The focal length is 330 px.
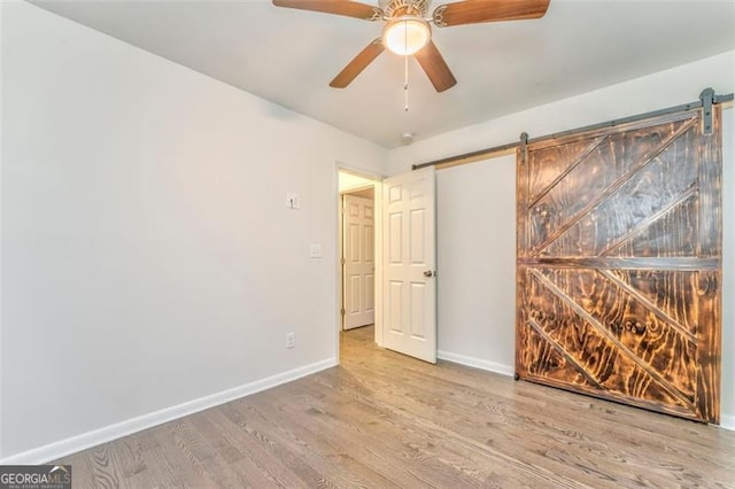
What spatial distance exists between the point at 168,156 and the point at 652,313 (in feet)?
11.5

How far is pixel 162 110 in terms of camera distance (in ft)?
7.19

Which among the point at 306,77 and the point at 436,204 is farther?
the point at 436,204

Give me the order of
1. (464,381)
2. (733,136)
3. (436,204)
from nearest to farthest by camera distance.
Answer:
(733,136) < (464,381) < (436,204)

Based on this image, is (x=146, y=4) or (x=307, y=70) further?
(x=307, y=70)

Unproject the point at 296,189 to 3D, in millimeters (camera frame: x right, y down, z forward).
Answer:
(-642, -496, 2986)

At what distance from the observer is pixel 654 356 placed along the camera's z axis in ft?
7.46

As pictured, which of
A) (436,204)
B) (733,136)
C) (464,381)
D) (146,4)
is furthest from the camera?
(436,204)

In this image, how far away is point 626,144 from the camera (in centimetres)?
240

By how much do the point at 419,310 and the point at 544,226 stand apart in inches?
56.4

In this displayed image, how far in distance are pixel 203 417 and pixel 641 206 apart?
11.2ft

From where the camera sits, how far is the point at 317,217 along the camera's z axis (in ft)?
10.4

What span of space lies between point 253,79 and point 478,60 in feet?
5.29

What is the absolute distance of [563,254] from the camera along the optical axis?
2.66m

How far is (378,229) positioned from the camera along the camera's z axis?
3.89 meters

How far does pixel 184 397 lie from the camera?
7.48 feet

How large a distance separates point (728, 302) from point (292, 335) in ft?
10.2

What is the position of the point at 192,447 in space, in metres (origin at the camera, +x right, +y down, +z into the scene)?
(-1.02, 1.18, 1.91)

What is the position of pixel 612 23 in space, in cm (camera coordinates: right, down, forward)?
(138, -124, 185)

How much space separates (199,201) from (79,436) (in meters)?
1.55

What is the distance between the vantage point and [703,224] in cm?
212

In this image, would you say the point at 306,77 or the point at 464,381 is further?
the point at 464,381

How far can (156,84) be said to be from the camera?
7.09 ft
